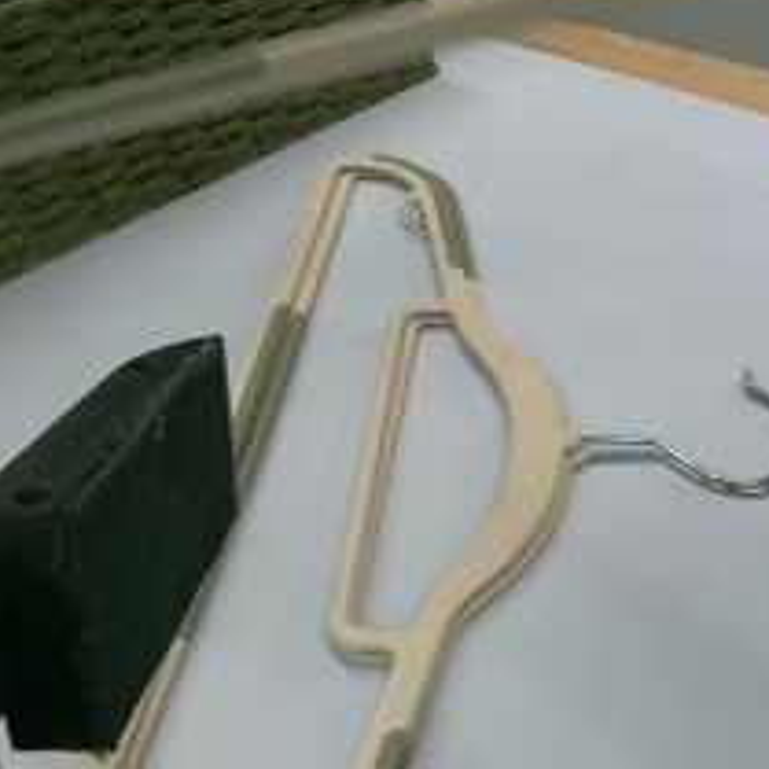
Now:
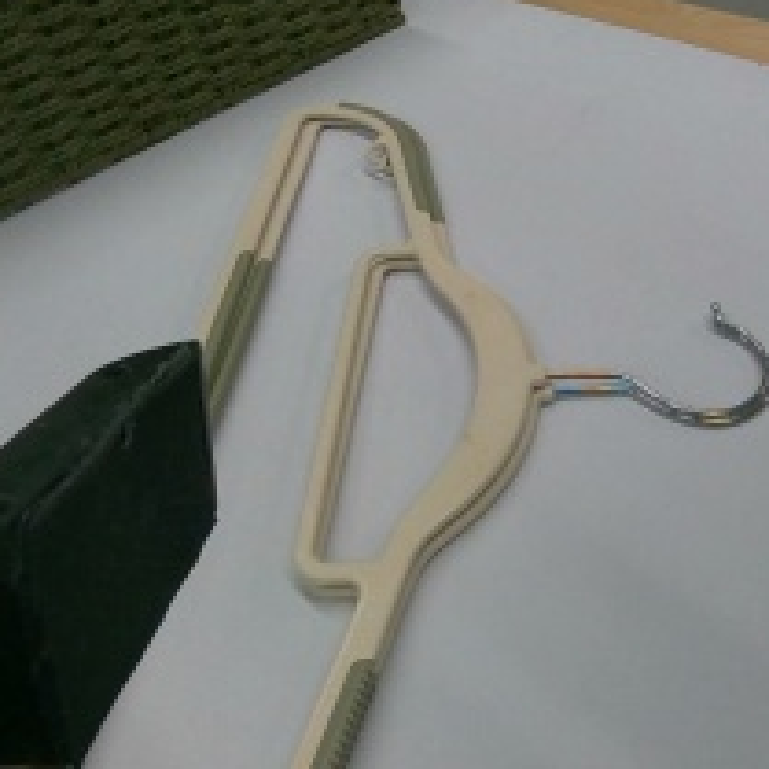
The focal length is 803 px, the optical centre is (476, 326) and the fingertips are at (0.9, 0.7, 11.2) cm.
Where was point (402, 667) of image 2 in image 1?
[438, 735]
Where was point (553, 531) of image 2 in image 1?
[588, 600]
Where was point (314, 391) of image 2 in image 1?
[348, 449]
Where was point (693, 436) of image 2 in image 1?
[728, 505]
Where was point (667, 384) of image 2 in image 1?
[701, 451]
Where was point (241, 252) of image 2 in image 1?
[276, 304]
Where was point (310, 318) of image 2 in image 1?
[345, 374]
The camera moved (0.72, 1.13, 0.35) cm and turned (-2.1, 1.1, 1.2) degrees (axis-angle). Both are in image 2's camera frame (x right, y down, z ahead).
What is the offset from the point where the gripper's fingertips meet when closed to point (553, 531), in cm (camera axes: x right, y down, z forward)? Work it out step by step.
Same point in image 1: (588, 600)
Lens distortion: small
Without the rotation = (588, 600) rotated by (2.1, -1.1, -1.2) degrees = (576, 565)
Disparity in y = 565 - 531 = 34 px
Pixels from centre = 565 - 326 = 239 px
Depth = (focal length * move down - pixels from centre * move ahead) / disparity = (803 * 1.13 - 239 * 0.35) / 34 = (907.39 - 83.65) / 34 = 823.74 / 34 = 24.2 cm
Right of the camera = (x - centre x) * depth / focal length = (553 - 476) * 24.2 / 803 = 2.3 cm
Down from the camera = (y - centre y) * depth / focal length = (531 - 326) * 24.2 / 803 = 6.2 cm
Offset = (right, down, depth) - fingertips = (2.3, 6.2, 24.2) - (0.9, 0.7, 11.2) = (1.4, 5.5, 13.0) cm
Between the fingers? no
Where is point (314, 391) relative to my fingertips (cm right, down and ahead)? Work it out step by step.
Same point in image 1: (348, 449)
Lens distortion: small
Without the rotation = (348, 449) rotated by (2.1, -1.1, -1.2) degrees = (335, 422)
Disparity in y = 422 - 391 = 31 px
Pixels from centre = 422 - 326 = 96 px
Depth = (focal length * move down - pixels from centre * move ahead) / disparity = (803 * 1.13 - 96 * 0.35) / 31 = (907.39 - 33.6) / 31 = 873.79 / 31 = 28.2 cm
Right of the camera = (x - centre x) * depth / focal length = (314 - 476) * 28.2 / 803 = -5.7 cm
Down from the camera = (y - centre y) * depth / focal length = (391 - 326) * 28.2 / 803 = 2.3 cm
Offset = (right, down, depth) - fingertips = (-5.7, 2.3, 28.2) - (0.9, 0.7, 11.2) = (-6.6, 1.6, 17.0) cm
Between the fingers? no
